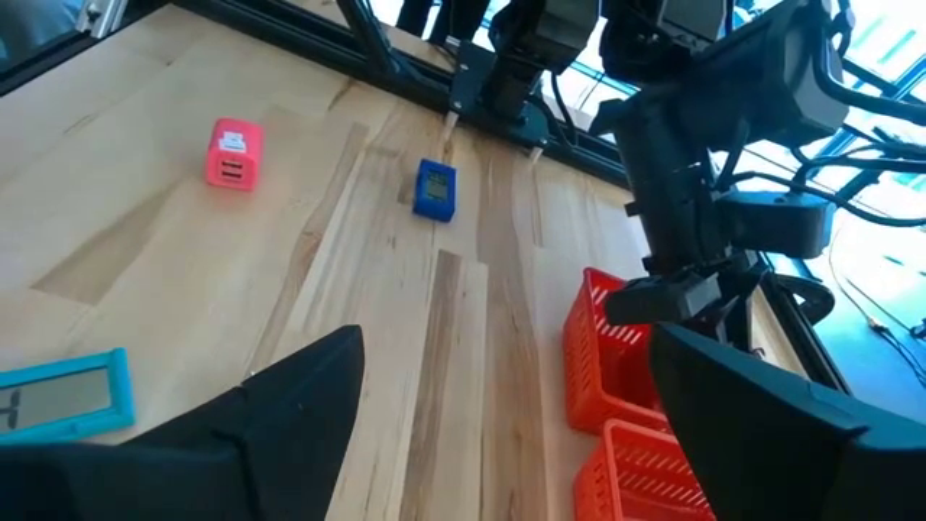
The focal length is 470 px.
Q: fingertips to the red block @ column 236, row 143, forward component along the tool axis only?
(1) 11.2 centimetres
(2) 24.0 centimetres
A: 2
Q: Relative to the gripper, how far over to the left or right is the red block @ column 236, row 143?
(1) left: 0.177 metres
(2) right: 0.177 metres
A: 1
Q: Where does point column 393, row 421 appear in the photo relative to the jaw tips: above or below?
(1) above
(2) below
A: 2
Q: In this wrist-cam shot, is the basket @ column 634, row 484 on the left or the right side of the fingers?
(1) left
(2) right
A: 2
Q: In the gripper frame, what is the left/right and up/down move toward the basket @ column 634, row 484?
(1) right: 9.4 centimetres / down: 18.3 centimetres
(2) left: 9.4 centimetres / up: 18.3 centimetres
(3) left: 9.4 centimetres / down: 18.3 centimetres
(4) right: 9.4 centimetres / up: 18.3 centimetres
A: 1
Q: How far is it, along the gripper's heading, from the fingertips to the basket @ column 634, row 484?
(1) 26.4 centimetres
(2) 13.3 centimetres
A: 2
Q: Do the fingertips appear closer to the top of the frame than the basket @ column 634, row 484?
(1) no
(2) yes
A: 2
